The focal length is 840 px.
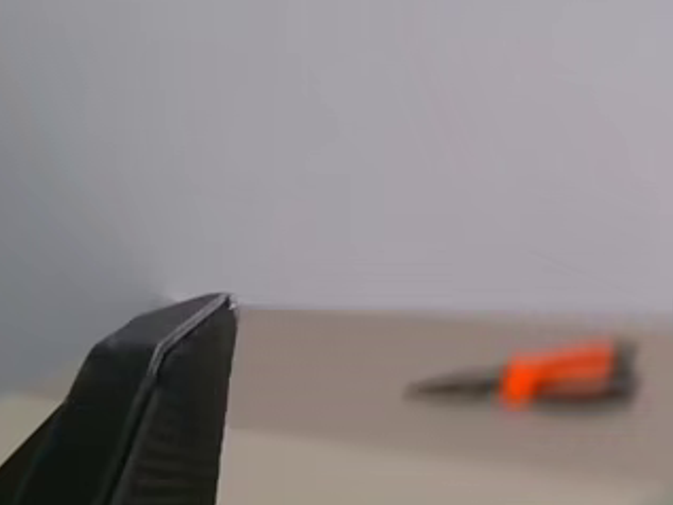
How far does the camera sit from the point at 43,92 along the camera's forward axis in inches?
34.44

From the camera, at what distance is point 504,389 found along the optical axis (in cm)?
54.2

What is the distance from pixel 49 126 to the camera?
0.889 m

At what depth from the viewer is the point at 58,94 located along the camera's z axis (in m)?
0.867

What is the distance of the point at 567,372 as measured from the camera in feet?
1.753

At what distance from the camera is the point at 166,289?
36.08 inches

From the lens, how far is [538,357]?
0.565 m

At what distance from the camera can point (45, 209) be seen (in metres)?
0.948

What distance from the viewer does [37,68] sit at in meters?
0.866
